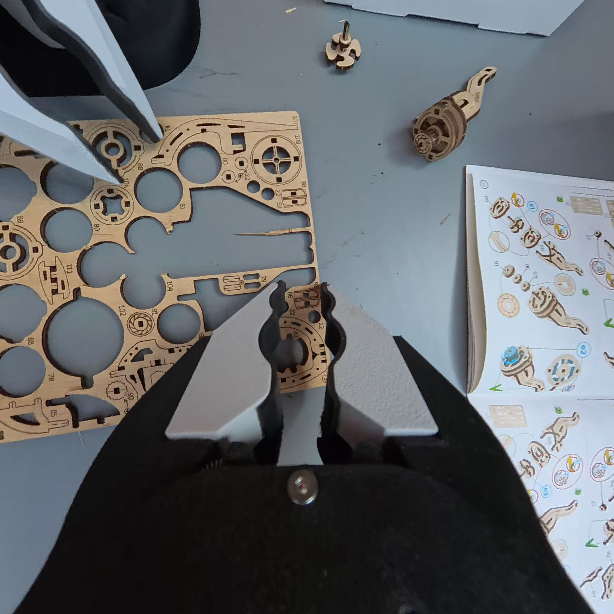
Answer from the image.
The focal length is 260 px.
- Nearer to camera: the spot at column 526, row 119, or the bracket at column 445, row 122?
- From the camera's viewpoint, the closer of the spot at column 526, row 119 and the bracket at column 445, row 122 is the bracket at column 445, row 122.
- Nearer to camera: the spot at column 2, row 423, or the booklet at column 545, row 315?
- From the camera's viewpoint, the closer of the spot at column 2, row 423 and the booklet at column 545, row 315 is the spot at column 2, row 423.
- Nearer to camera: the small propeller at column 342, row 49, or the spot at column 395, row 395?
- From the camera's viewpoint, the closer of the small propeller at column 342, row 49 and the spot at column 395, row 395 is the spot at column 395, row 395.
- Find the distance between the spot at column 164, row 54 and the camera. Use inches.
- The camera's distance to the spot at column 164, row 54 comes out to 5.6 inches.
- what is distance of the spot at column 271, row 52 to the camera
Use inches.
- The distance between the lens and the spot at column 271, row 52 is 6.4 inches.
- how far the small propeller at column 342, row 49 from the spot at column 526, row 119
Use inches.
- A string stretched from the small propeller at column 342, row 49 to the spot at column 526, row 119 would measure 5.5 inches.
- Tell me the distance from the viewpoint to the spot at column 137, row 212. Use inches.
- The photo places the spot at column 137, row 212 at a depth of 5.7 inches.
